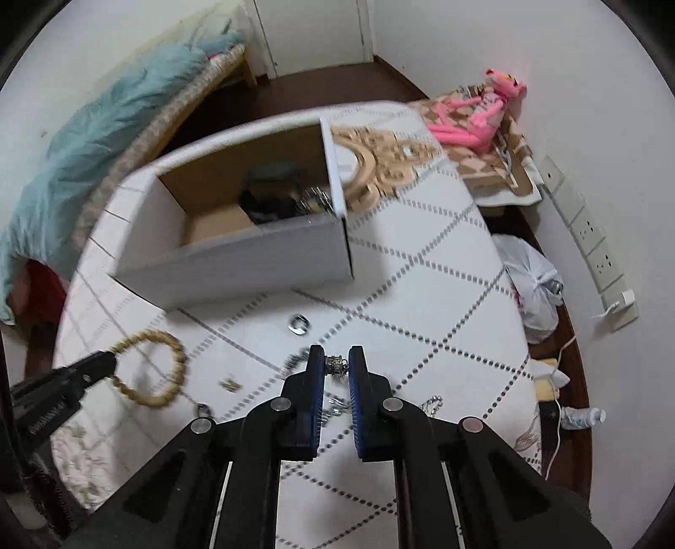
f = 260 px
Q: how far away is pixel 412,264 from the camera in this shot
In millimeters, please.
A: Depth: 187 mm.
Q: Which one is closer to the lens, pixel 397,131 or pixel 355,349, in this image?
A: Pixel 355,349 is closest.
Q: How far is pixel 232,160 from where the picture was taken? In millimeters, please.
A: Roughly 202 mm from the viewpoint.
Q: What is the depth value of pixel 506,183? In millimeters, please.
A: About 501 mm.
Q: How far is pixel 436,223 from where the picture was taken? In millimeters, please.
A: 200 mm, roughly.
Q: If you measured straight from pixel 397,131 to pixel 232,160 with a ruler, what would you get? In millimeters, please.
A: Around 196 mm, point to point.
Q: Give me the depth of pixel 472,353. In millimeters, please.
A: The depth is 150 mm.
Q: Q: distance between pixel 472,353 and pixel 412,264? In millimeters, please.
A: approx 78 mm
